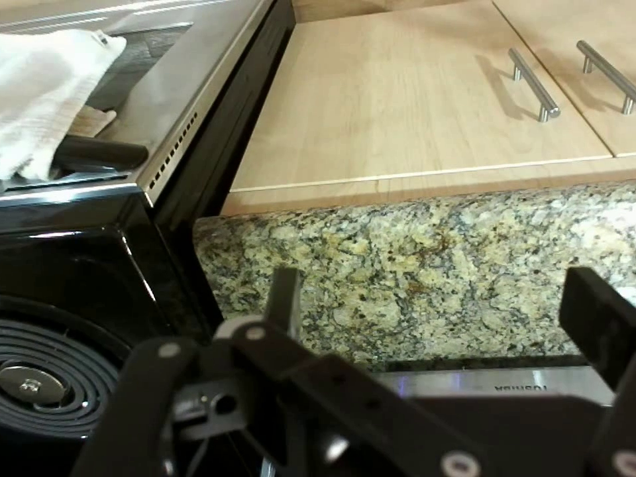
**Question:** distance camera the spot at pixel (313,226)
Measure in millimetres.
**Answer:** Estimated at 421mm.

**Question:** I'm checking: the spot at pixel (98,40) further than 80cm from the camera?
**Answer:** No.

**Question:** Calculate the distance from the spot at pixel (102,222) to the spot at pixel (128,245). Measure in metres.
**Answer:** Straight line: 0.025m.

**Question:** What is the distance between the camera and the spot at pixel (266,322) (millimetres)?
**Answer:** I'd estimate 121mm.

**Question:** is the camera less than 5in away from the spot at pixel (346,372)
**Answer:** Yes.

